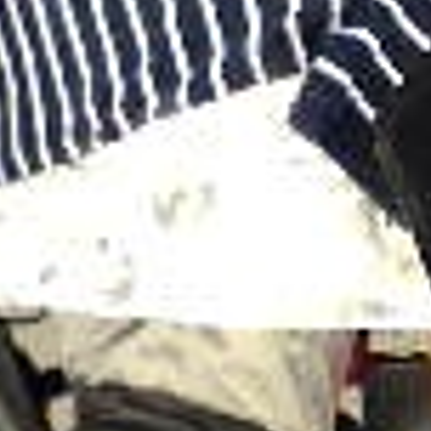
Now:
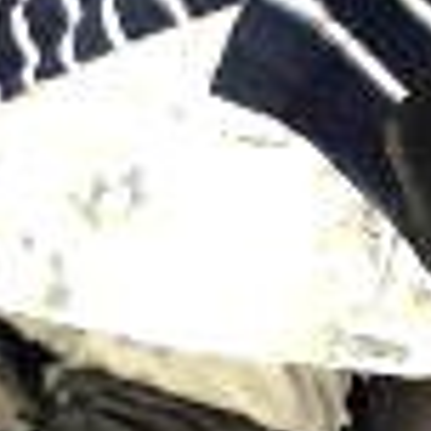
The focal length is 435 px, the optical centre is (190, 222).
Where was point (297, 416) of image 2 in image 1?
[298, 422]
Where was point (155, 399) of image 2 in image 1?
[171, 405]
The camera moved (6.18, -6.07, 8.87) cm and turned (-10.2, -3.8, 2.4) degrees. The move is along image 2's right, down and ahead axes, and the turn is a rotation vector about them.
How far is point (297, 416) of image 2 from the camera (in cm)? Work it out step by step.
Match in image 1: (298, 422)
Lens distortion: too large to triangulate
Depth ≈ 44.8 cm
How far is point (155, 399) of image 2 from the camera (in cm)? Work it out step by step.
Match in image 1: (171, 405)
Lens distortion: too large to triangulate
Depth ≈ 47.0 cm
